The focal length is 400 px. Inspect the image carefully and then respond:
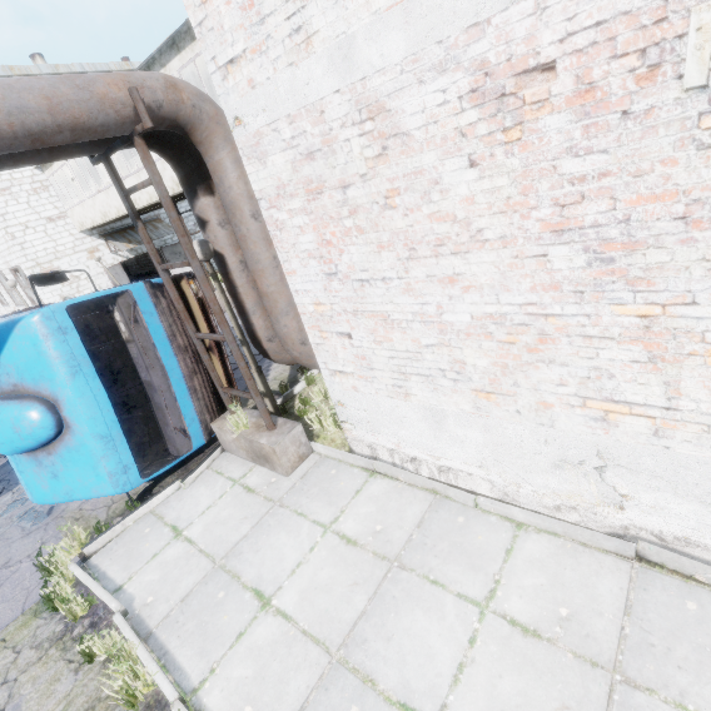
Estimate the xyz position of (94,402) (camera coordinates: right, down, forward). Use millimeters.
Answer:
(-3601, 641, 5590)

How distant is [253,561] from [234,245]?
4.39m

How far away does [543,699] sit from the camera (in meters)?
3.01

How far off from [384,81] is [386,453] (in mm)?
4302

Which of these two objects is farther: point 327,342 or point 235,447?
point 235,447

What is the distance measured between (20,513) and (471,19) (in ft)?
31.6

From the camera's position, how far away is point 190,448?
6.80 m

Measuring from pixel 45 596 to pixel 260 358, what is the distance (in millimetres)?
6258

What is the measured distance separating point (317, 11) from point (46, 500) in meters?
7.13

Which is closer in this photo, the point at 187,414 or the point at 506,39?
the point at 506,39

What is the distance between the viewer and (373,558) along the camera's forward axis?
14.6ft

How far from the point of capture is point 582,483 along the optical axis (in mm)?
3805

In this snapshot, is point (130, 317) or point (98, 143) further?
point (130, 317)

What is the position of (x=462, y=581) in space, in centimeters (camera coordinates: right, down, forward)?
(104, 219, 395)

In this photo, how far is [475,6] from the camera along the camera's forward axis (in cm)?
241

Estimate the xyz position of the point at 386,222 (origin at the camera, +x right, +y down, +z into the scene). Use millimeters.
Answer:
(282, -1223, 3624)

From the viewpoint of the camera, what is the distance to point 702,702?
277cm

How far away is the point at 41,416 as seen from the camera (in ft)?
17.5

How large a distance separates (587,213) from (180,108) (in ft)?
14.7

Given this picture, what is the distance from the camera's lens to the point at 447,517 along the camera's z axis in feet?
15.2

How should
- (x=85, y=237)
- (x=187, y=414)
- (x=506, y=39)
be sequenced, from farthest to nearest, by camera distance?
(x=85, y=237)
(x=187, y=414)
(x=506, y=39)

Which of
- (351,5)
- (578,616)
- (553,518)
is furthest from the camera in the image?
(553,518)

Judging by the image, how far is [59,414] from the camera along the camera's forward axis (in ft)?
18.1
